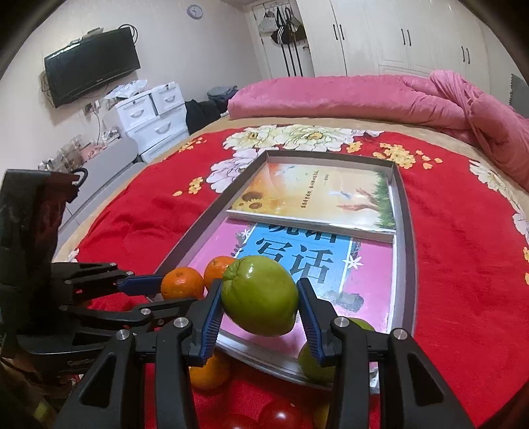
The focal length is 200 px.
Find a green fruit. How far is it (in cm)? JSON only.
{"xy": [260, 291], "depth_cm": 9.2}
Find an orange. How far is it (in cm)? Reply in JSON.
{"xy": [184, 282], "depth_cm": 15.0}
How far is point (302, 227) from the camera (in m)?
0.225
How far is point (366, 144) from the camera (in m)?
0.337
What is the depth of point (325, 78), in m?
0.641
